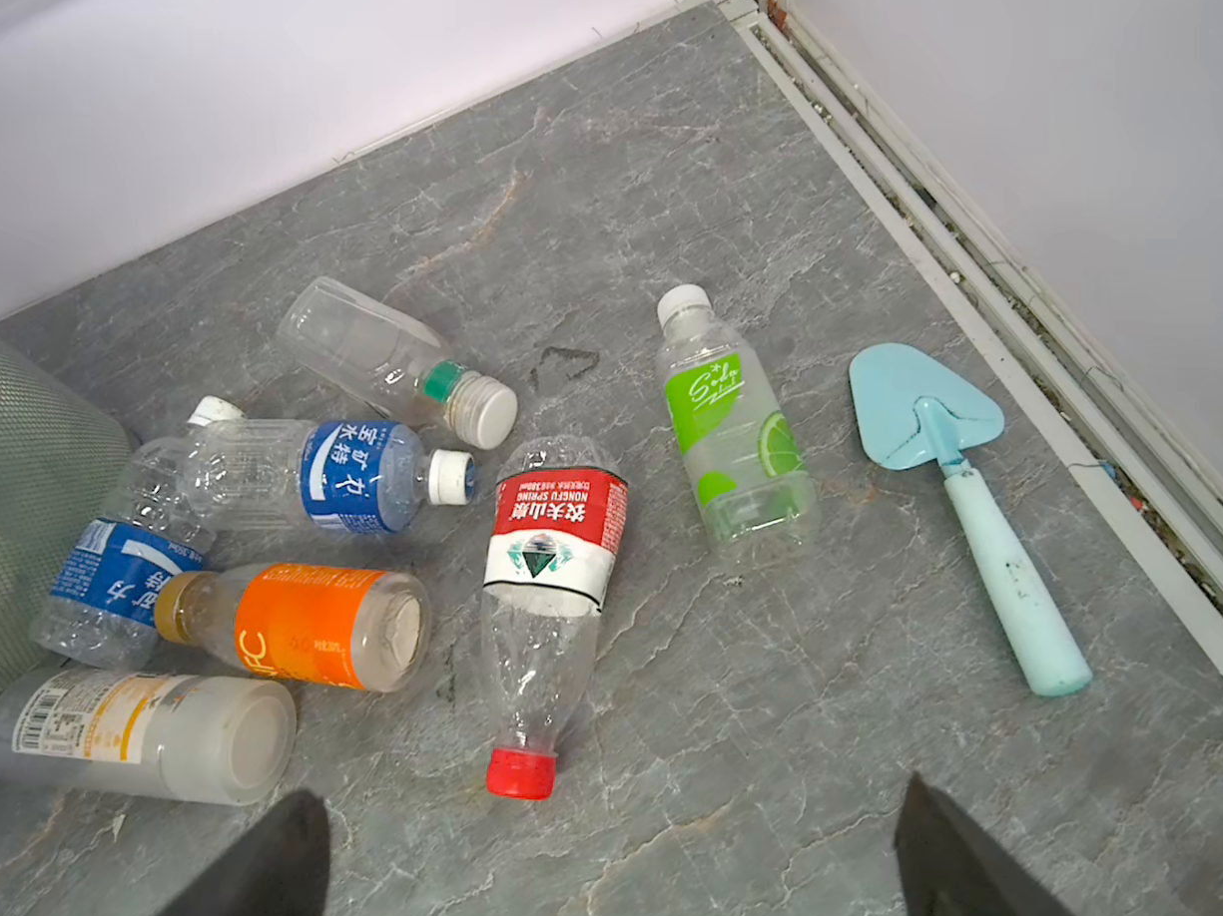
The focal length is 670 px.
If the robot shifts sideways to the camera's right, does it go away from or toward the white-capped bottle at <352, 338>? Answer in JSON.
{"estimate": "away from"}

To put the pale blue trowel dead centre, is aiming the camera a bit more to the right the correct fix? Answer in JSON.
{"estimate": "yes"}

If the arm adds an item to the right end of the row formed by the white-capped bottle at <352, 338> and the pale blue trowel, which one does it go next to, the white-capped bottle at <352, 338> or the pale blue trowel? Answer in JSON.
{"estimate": "the pale blue trowel"}

